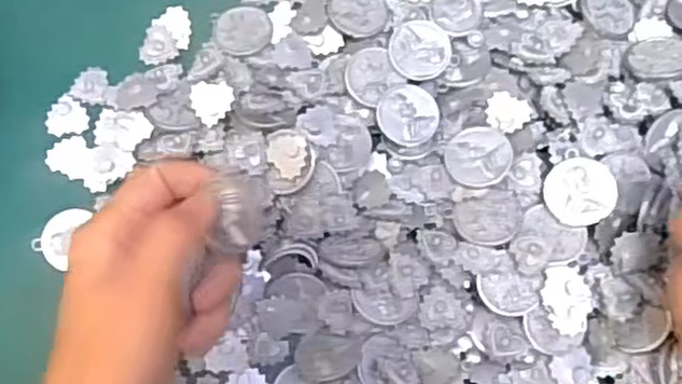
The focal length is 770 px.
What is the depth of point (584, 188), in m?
0.339
